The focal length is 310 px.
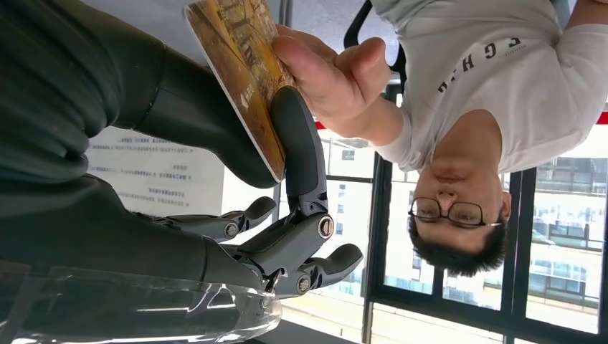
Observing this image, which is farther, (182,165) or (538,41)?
(182,165)

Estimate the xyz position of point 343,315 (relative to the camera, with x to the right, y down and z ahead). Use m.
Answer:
(0.455, 1.613, 3.560)

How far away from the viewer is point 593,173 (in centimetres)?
244.1

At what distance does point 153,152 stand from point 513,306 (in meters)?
3.820

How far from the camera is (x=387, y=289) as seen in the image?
324.8 centimetres

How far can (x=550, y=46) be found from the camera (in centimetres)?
64.6

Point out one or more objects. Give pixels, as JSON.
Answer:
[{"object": "card", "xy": [241, 71]}]

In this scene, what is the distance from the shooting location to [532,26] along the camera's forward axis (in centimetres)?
65.7

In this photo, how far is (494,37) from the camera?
675mm

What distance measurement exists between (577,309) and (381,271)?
63.03 inches

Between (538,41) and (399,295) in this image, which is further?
(399,295)

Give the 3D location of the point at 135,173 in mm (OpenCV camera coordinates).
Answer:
(-1910, -30, 3495)

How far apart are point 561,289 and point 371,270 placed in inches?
62.47

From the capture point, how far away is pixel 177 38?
2.599m

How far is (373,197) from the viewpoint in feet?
10.848

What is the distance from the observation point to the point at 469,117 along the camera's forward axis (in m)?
0.676

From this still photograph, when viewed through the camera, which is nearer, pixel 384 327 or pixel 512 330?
pixel 512 330

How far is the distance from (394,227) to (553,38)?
2.797 meters
